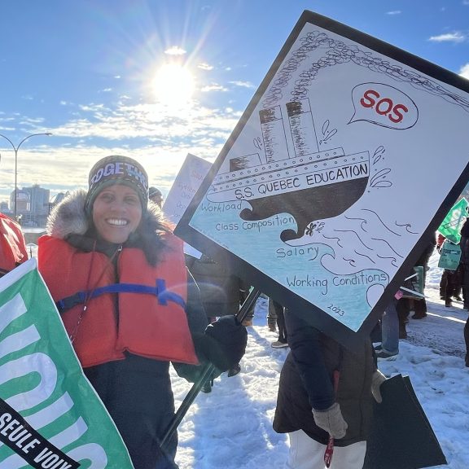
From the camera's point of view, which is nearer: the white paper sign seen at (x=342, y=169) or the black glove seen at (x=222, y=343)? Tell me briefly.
Should be the white paper sign.
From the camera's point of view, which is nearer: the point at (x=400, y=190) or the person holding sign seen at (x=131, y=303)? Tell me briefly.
Should be the point at (x=400, y=190).
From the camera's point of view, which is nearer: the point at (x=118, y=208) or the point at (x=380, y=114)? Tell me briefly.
Should be the point at (x=380, y=114).
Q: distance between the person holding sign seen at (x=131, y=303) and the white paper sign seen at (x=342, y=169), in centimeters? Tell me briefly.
About 64.3 cm.
